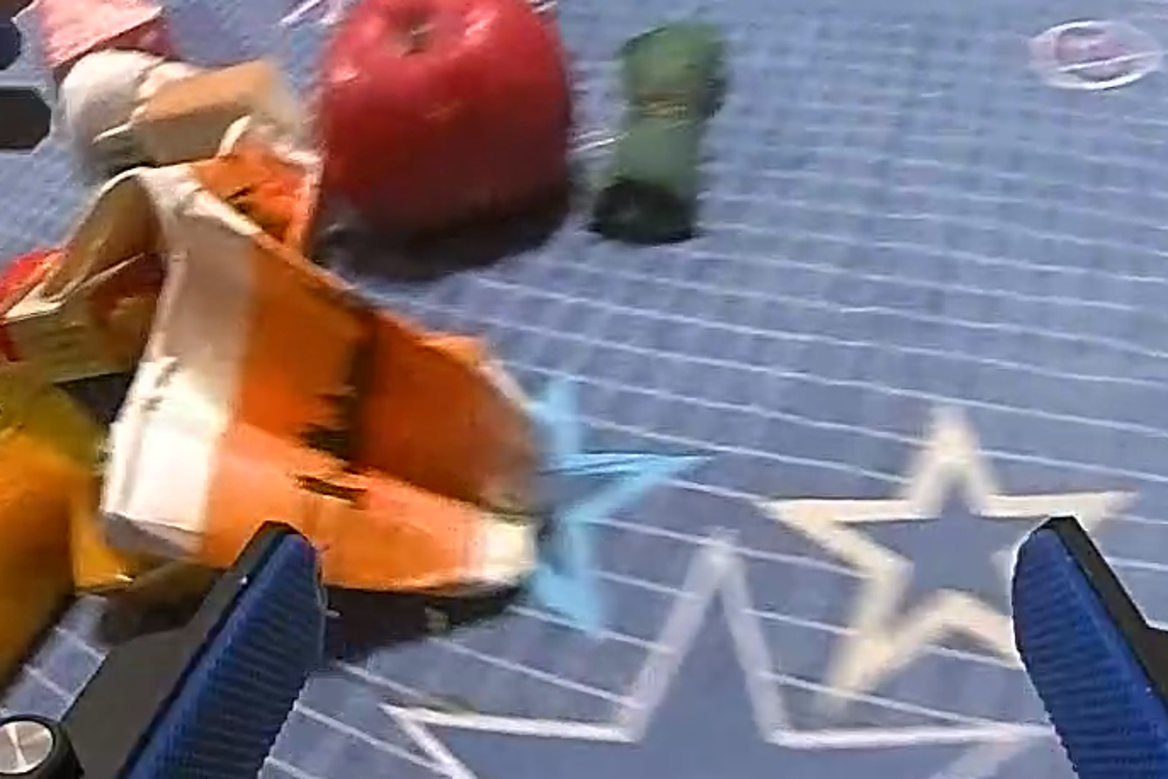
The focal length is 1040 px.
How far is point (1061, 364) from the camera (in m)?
0.228
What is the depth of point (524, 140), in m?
0.291
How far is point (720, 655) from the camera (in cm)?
18.6
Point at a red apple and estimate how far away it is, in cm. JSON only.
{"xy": [447, 109], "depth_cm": 27.9}
